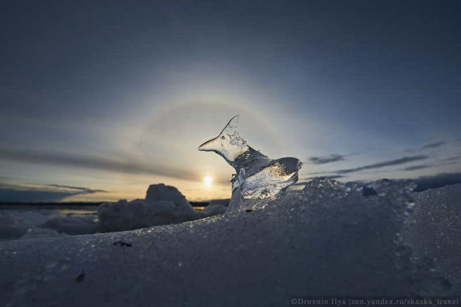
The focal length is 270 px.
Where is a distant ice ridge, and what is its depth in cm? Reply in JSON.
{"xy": [151, 211], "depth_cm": 316.1}
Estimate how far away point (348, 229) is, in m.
0.666
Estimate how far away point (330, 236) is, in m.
0.657
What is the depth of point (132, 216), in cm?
305.0
